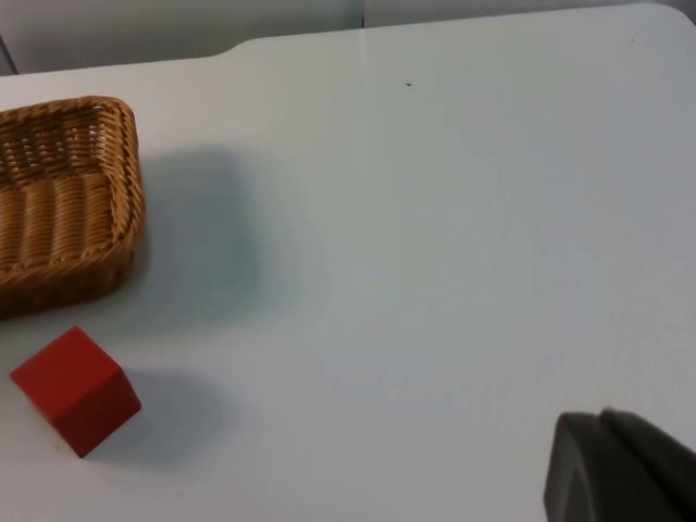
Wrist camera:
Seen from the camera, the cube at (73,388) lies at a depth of 39.3 centimetres.
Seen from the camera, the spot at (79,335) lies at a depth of 41.7 centimetres.
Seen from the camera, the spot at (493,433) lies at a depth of 41.7 centimetres.
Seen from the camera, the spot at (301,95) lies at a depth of 67.1 centimetres.
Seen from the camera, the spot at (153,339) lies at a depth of 47.9 centimetres.
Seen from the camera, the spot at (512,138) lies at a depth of 60.9 centimetres.
